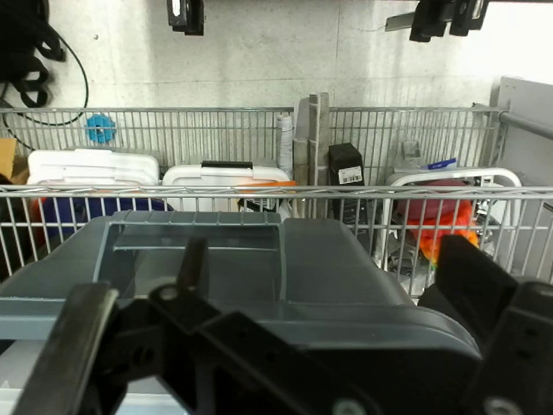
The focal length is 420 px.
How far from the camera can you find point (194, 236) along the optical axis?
0.321 m

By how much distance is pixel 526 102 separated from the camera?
1041mm

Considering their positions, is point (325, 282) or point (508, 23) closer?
point (325, 282)

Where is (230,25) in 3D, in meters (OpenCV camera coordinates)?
(-0.126, -0.495, 1.140)

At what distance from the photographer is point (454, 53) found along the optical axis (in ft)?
3.889

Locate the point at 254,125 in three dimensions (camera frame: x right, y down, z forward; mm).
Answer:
(-64, -232, 1200)

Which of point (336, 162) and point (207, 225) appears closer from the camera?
point (207, 225)

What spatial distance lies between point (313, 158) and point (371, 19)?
1.372 ft

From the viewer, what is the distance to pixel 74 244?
0.433m

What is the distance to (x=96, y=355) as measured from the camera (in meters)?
0.087

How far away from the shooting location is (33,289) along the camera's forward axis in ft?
1.030

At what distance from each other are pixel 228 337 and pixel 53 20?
1.283 metres

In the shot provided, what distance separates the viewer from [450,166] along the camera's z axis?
3.761 feet

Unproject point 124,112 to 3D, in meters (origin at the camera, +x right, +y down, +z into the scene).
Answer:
(-0.427, -0.268, 1.163)

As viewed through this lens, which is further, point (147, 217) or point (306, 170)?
point (306, 170)

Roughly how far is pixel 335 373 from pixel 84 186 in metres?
0.536

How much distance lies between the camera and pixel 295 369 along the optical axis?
3.06 inches

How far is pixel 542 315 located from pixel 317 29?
1161mm

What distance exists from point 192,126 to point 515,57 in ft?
2.943

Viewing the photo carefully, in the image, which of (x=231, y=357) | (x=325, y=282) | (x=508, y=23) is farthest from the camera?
(x=508, y=23)

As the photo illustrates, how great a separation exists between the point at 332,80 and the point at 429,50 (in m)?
0.270

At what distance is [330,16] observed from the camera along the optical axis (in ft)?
3.750

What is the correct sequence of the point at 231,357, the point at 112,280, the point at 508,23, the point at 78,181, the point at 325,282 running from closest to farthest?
the point at 231,357 < the point at 112,280 < the point at 325,282 < the point at 78,181 < the point at 508,23
